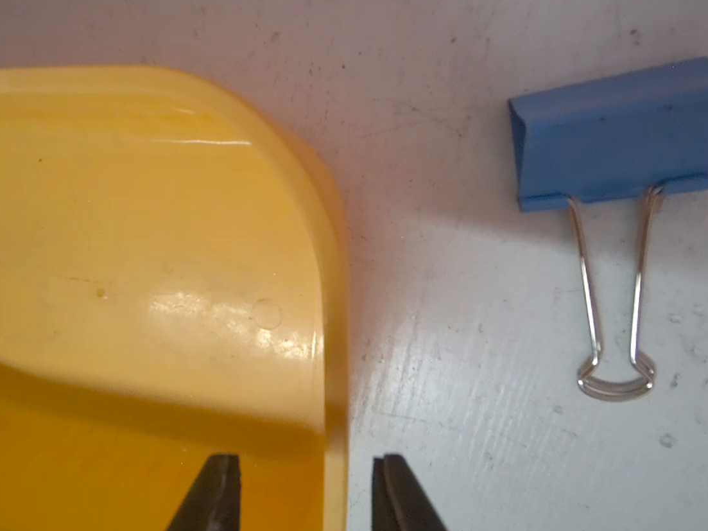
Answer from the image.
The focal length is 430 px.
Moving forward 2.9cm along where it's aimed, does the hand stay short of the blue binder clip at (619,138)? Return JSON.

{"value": true}

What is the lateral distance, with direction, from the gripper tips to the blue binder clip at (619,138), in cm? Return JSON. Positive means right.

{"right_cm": 8.0}

